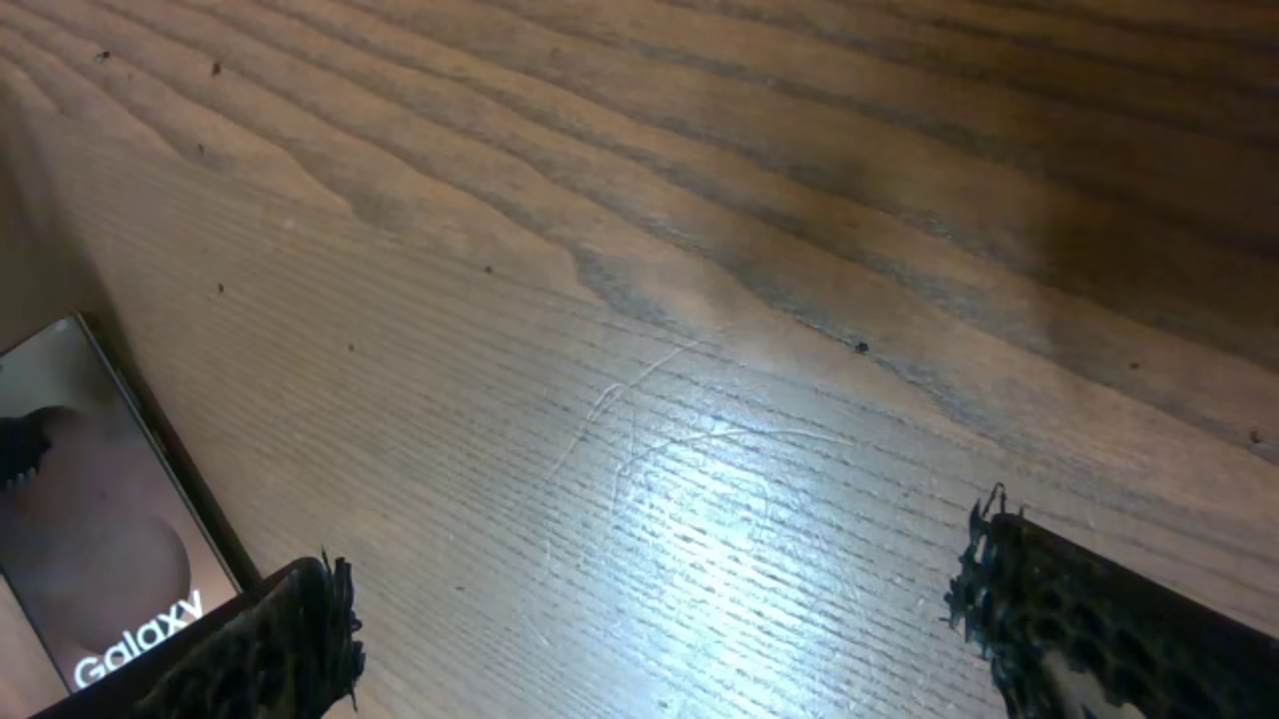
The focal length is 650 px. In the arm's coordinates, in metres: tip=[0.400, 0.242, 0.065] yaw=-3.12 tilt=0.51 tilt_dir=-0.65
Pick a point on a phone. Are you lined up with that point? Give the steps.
Phone: at (116, 566)
Where the gripper would land: (750, 465)
Offset right in the image ~ -0.250 m
Offset up in the image ~ -0.069 m
Image right, in the arm's axes = (cos(yaw), sin(yaw)) = (cos(-3.12), sin(-3.12)) = (-1.000, -0.022)
Image up, in the arm's axes = (-sin(yaw), cos(yaw)) = (0.022, -1.000)
Move = offset right * image right + offset up * image up = -0.250 * (-1.000, -0.022) + (-0.069) * (0.022, -1.000) = (0.248, 0.075) m
Goal = tip + move = (0.400, 0.242) + (0.248, 0.075) = (0.648, 0.317) m
Length of the move = sqrt(0.248**2 + 0.075**2) = 0.259 m
Lined up (within 0.02 m)? 0.259 >= 0.02, so no
